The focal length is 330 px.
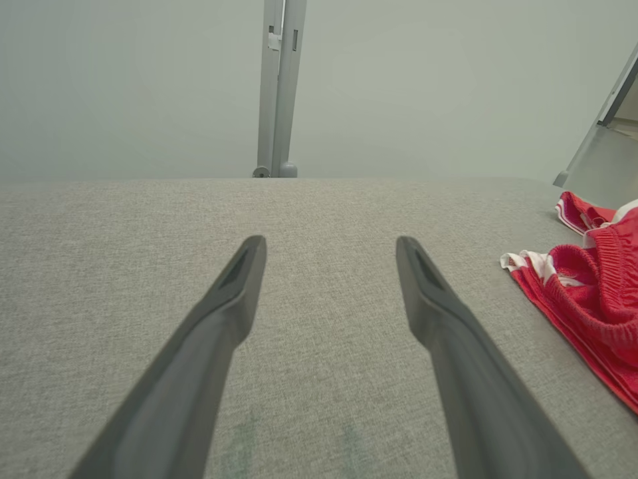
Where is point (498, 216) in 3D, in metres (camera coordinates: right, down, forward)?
(0.208, -0.027, 0.368)

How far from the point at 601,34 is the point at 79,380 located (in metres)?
1.206

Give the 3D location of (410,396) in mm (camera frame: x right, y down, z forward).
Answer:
(49, 83, 172)

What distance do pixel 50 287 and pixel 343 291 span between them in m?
0.182

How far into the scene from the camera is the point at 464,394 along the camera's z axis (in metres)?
0.062

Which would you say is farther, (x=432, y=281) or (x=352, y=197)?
(x=352, y=197)

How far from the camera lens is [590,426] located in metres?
0.177

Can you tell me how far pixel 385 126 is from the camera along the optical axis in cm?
73.6

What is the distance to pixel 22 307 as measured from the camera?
176mm

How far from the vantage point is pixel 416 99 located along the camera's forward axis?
0.719 meters

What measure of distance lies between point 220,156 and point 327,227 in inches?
17.37

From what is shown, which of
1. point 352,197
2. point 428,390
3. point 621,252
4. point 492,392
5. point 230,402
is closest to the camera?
point 492,392

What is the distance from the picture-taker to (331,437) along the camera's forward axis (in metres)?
0.150

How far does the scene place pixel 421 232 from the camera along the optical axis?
1.000 feet

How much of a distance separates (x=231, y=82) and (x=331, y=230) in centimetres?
43.5

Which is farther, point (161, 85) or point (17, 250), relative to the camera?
point (161, 85)

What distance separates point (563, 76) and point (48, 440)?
1.145m

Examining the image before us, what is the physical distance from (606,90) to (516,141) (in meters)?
0.318

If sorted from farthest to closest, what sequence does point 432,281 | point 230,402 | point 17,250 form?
1. point 17,250
2. point 230,402
3. point 432,281

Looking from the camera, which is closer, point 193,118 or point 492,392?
point 492,392

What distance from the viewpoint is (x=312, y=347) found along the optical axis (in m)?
0.186

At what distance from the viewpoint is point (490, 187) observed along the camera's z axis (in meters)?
0.460

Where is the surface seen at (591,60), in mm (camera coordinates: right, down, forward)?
(727, -478, 806)
